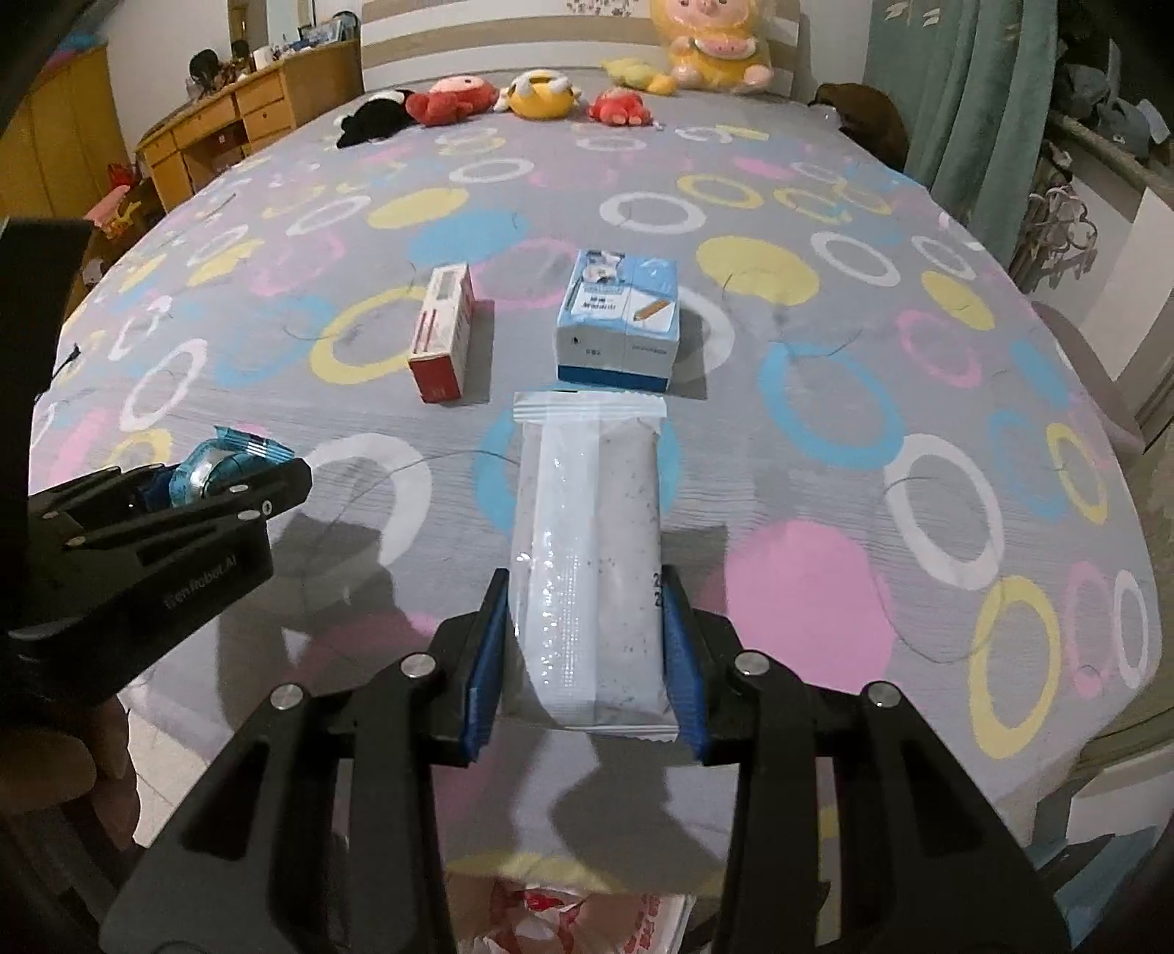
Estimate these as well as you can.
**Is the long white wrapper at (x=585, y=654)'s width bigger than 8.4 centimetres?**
no

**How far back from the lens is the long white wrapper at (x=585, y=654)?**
0.095 metres

